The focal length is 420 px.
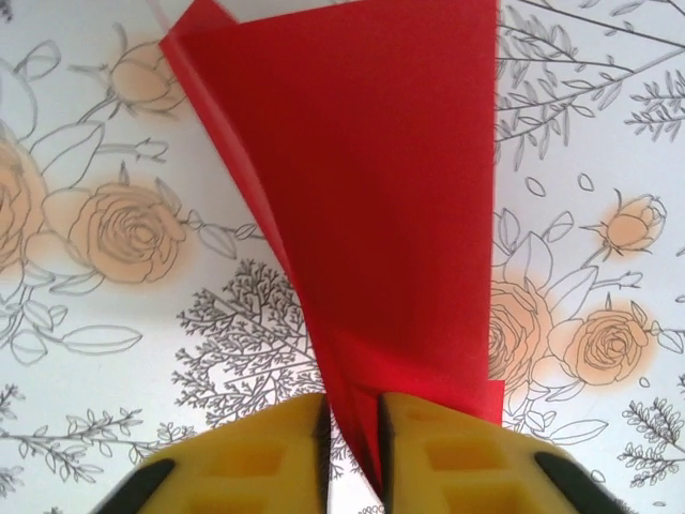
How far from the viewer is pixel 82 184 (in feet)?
0.343

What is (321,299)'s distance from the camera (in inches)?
4.60

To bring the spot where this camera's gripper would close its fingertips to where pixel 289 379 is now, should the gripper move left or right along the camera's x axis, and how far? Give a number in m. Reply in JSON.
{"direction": "left", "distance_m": 0.018}

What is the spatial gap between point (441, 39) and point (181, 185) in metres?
0.076

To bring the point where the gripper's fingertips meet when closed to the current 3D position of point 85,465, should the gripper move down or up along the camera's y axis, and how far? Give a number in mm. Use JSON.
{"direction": "down", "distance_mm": 26}

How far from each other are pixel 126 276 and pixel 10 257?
1.13 inches

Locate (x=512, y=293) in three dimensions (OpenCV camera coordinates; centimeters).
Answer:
(5.0, 1.1, 12.5)

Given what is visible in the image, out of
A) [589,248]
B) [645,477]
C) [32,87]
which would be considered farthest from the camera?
[645,477]

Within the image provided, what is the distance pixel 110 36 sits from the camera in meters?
0.098

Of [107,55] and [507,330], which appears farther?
[507,330]

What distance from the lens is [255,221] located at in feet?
0.366

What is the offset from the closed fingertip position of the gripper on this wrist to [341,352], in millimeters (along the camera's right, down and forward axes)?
(-3, -7, 26)

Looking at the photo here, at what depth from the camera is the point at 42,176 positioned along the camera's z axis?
10.3cm

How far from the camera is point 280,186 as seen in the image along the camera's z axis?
0.109 meters

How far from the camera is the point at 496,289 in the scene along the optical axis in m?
0.124

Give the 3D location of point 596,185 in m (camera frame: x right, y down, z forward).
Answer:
(0.073, -0.021, 0.121)

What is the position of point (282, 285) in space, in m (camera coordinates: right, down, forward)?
(-0.018, 0.008, 0.116)

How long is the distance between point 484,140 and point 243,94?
65 mm

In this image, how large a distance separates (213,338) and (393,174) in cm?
6.8

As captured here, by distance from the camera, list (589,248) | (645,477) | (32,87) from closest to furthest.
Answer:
(32,87) < (589,248) < (645,477)

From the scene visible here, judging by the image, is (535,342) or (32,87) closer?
(32,87)

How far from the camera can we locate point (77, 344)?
11.3 centimetres

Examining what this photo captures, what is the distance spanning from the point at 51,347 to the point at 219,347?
45 mm

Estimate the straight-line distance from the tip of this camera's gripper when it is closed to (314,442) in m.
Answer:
0.026

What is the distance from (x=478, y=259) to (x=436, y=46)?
59 millimetres

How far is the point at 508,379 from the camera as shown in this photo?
131mm
